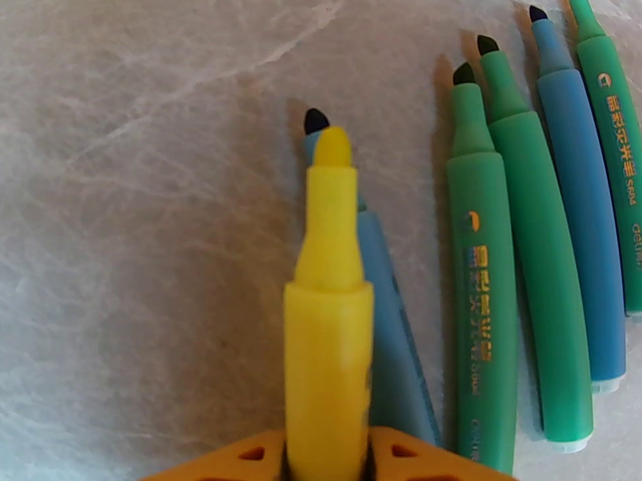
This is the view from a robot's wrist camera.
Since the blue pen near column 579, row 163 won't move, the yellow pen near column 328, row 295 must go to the right in the image to meet it.
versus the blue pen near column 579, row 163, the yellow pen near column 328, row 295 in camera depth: closer
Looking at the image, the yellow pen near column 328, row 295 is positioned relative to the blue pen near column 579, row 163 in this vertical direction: down.
